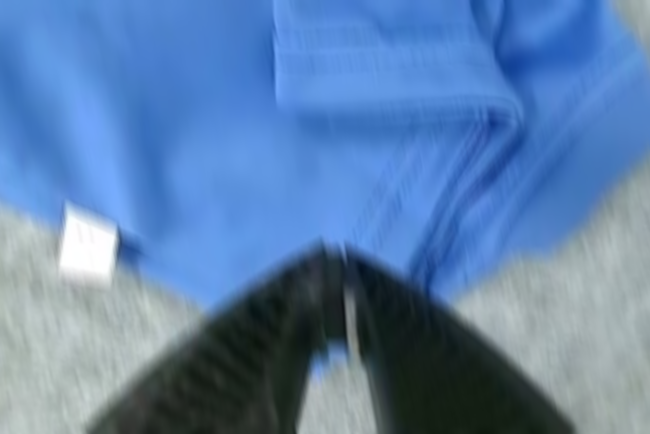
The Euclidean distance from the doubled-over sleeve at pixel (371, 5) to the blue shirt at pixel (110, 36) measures 7 cm.
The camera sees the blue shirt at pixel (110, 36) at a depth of 19 cm.
